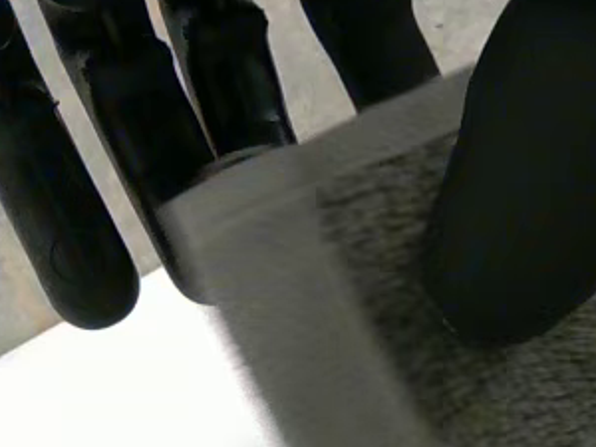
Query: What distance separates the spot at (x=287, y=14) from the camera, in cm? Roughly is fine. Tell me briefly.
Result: The depth is 49 centimetres.
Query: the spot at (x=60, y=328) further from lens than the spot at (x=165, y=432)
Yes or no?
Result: yes
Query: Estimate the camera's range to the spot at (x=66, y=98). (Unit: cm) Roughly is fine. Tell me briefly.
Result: 49 centimetres, roughly.
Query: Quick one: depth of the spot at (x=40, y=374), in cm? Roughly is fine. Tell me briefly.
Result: Estimated at 44 centimetres.
